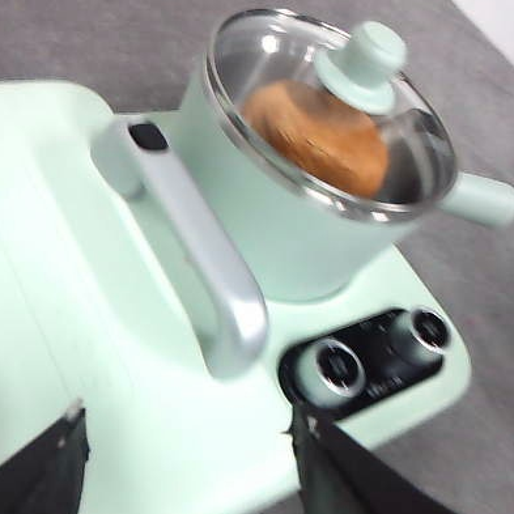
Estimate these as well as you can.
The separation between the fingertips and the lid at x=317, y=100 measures 9.9 in.
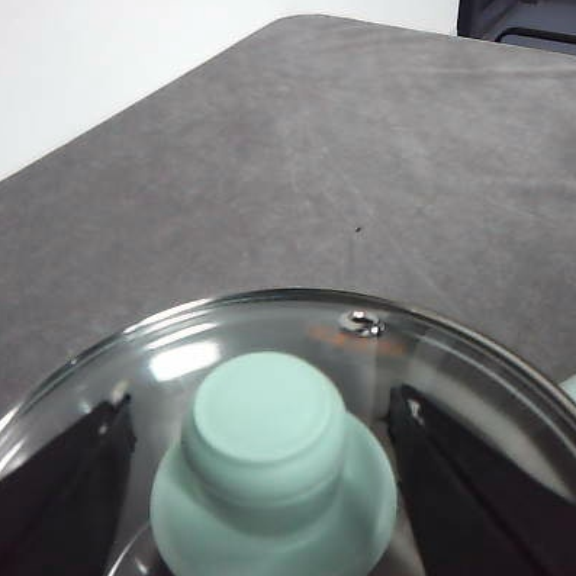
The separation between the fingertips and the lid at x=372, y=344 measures 3.1 in.
